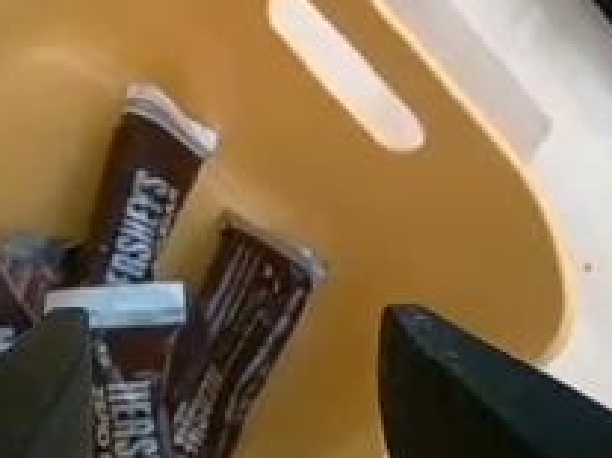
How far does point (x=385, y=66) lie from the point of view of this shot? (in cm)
around 21.1cm
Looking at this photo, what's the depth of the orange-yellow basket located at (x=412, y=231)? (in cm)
around 23.6cm
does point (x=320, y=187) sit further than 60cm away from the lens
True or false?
false
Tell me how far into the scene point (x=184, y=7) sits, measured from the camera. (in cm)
around 22.4cm
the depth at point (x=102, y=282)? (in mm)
around 224mm
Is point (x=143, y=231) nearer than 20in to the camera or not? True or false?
true
